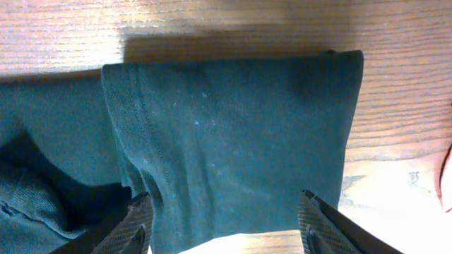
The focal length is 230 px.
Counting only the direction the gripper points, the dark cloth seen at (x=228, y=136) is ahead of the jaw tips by fifty-eight millimetres.
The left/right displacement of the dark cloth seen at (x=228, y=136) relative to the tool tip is three millimetres right.
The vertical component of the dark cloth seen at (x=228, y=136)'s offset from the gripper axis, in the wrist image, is four millimetres up.
